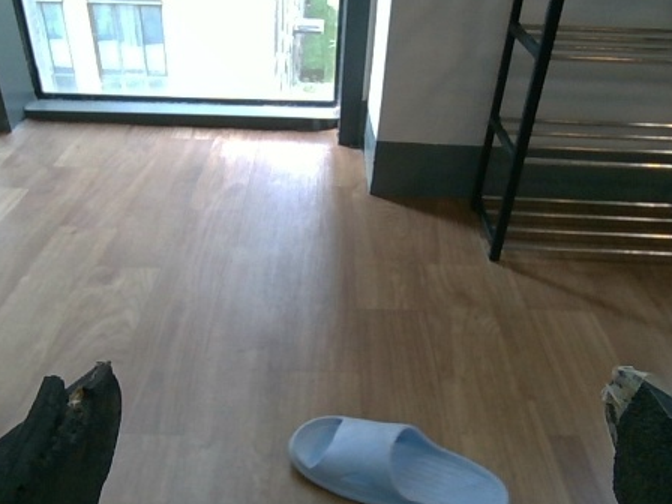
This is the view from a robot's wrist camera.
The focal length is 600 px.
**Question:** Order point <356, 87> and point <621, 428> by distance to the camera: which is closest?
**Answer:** Looks like point <621, 428>.

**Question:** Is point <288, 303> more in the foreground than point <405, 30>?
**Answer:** Yep.

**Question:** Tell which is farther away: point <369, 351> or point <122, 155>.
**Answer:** Farther: point <122, 155>

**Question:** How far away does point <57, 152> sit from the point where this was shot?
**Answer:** Its depth is about 139.1cm.

